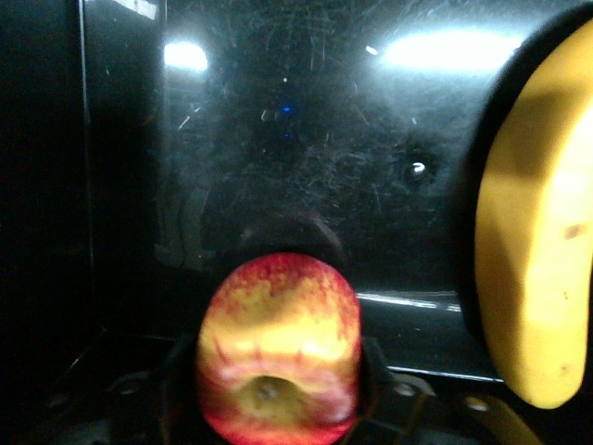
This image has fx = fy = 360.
- What's the 3D distance the small round red-and-yellow streaked apple at (278,349) to pixel (516,83) in cm?
= 14.3
- Estimate how far from the lens the small round red-and-yellow streaked apple at (278,349) is. (Unit: cm)
= 11.8
- Note to self: check how much farther pixel (247,255) is from the camera than pixel (308,22). (Unit: cm)
= 3.4
